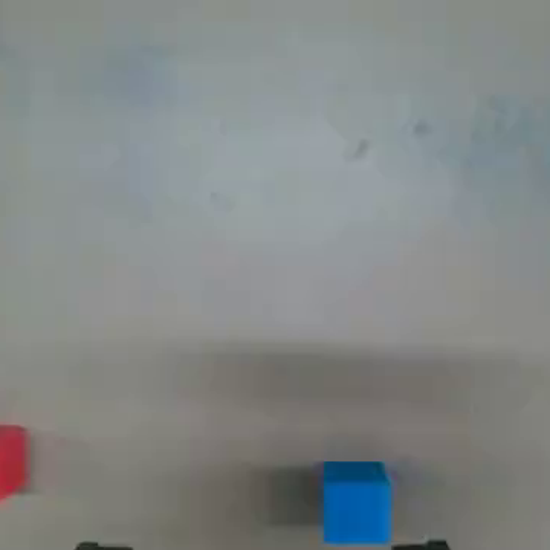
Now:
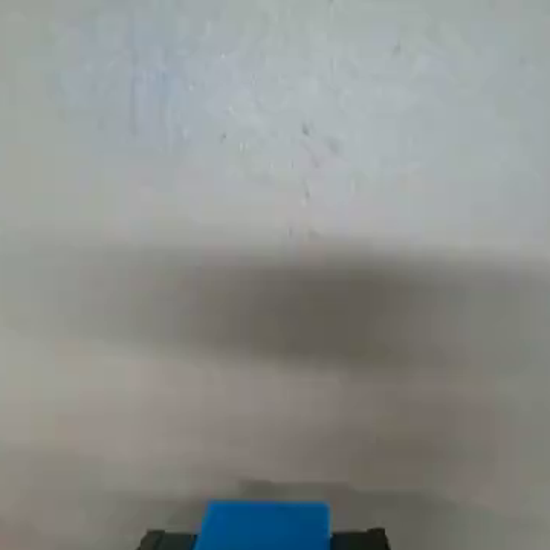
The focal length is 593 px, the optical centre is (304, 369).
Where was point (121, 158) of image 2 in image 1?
[114, 213]
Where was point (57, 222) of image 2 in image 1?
[79, 249]
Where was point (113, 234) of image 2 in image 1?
[110, 255]
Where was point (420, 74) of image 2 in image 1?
[270, 164]
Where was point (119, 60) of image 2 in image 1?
[112, 163]
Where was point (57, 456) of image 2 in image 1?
[78, 387]
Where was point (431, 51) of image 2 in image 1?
[274, 153]
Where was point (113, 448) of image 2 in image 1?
[112, 380]
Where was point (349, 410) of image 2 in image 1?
[247, 348]
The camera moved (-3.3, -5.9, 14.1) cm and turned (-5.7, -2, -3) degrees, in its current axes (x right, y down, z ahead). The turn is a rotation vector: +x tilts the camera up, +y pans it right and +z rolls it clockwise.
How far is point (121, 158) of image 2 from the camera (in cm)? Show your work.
In image 1: (114, 213)
Lens distortion: small
Corrected for the turn = (114, 213) rotated by (5.7, 2, 3) degrees = (141, 140)
Parallax in x = 141 - 121 = 20 px
Pixels from centre = 141 - 304 = -163 px
Depth = (focal length * move right - pixels from centre * move ahead) / parallax = (593 * (-3.3) - (-163) * 14.1) / 20 = (-1956.9 - (-2298.3)) / 20 = 341.4 / 20 = 17.1 cm
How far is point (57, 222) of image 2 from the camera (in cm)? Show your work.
In image 1: (79, 249)
Lens distortion: small
Corrected for the turn = (79, 249) rotated by (5.7, 2, 3) degrees = (105, 177)
Parallax in x = 105 - 57 = 48 px
Pixels from centre = 105 - 304 = -199 px
Depth = (focal length * move right - pixels from centre * move ahead) / parallax = (593 * (-3.3) - (-199) * 14.1) / 48 = (-1956.9 - (-2805.9)) / 48 = 849 / 48 = 17.7 cm
